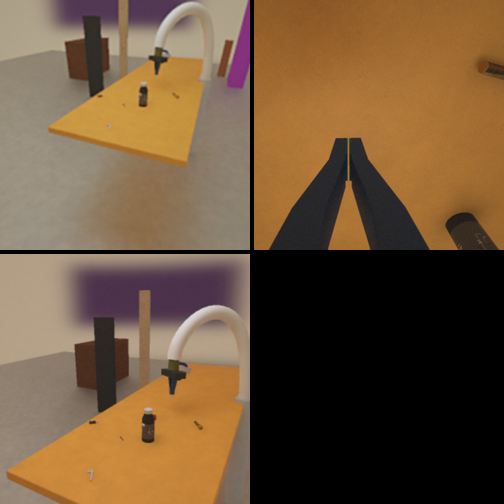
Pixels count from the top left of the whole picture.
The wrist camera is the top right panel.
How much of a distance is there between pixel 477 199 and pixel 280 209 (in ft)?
0.942

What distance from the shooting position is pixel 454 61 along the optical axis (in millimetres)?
200

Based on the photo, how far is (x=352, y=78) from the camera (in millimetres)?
184

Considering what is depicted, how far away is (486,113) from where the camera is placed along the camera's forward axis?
0.236m

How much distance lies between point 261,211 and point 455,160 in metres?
0.271

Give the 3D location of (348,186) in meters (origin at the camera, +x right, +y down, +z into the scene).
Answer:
(-0.042, 0.082, 0.245)

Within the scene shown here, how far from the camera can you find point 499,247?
37.6 cm

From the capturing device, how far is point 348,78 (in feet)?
0.603

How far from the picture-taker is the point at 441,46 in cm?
19.0

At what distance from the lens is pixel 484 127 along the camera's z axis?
245mm

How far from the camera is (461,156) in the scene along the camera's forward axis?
10.18 inches

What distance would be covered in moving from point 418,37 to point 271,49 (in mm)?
136

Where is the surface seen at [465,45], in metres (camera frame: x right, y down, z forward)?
(0.081, -0.077, 0.195)

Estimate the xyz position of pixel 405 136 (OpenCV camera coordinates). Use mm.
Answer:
(30, 13, 228)

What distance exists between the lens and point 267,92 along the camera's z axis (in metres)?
0.171
